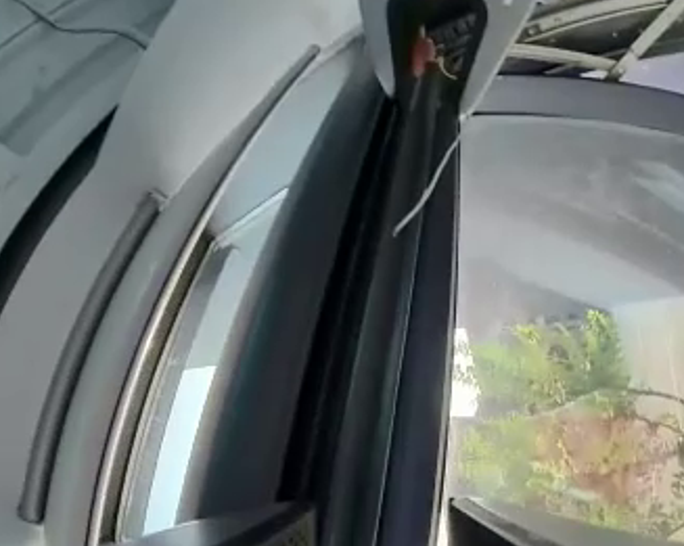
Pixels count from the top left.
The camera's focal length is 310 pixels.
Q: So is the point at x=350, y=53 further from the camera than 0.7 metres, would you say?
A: No
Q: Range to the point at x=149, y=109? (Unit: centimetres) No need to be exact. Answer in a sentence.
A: From the viewpoint of this photo, the point at x=149, y=109 is 58 centimetres away.
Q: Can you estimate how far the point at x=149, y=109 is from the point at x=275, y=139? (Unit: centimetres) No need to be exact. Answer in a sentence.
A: As the crow flies, the point at x=275, y=139 to the point at x=149, y=109 is 27 centimetres.
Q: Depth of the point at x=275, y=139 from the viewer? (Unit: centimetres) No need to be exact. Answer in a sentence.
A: In camera coordinates, the point at x=275, y=139 has a depth of 56 centimetres.
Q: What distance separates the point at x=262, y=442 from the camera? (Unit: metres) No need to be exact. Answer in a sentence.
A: The point at x=262, y=442 is at a depth of 0.12 metres.
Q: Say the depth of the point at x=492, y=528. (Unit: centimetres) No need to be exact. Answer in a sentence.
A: Seen from the camera, the point at x=492, y=528 lies at a depth of 6 centimetres.
